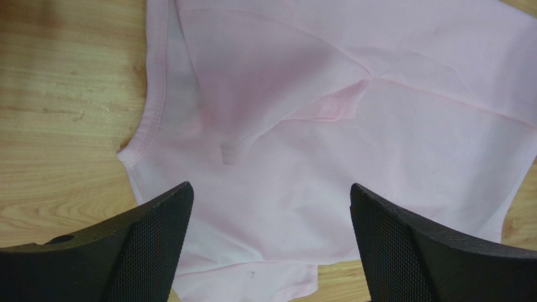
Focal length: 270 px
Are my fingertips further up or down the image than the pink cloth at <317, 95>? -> down
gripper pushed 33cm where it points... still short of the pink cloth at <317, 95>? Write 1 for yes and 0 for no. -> 0
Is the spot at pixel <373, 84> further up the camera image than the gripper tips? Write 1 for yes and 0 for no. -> 1
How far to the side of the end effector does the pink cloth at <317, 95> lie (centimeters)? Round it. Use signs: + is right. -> +4
